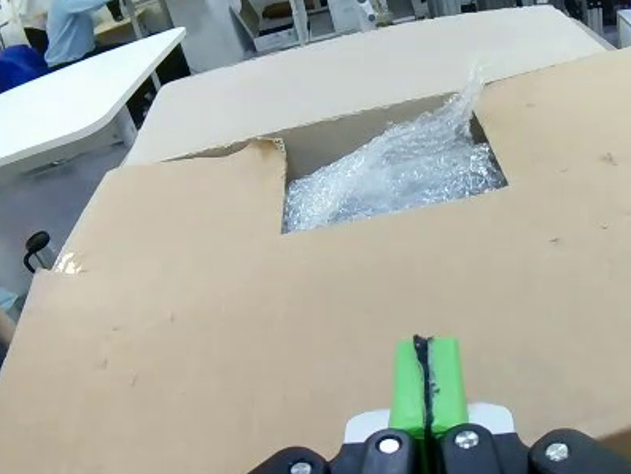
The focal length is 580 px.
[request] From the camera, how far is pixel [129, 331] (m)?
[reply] 0.23
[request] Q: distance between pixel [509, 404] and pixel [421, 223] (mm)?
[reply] 89
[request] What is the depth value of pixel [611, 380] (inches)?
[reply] 6
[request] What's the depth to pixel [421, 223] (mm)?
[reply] 224
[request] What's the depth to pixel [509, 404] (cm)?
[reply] 15
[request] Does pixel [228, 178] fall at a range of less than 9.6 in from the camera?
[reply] No
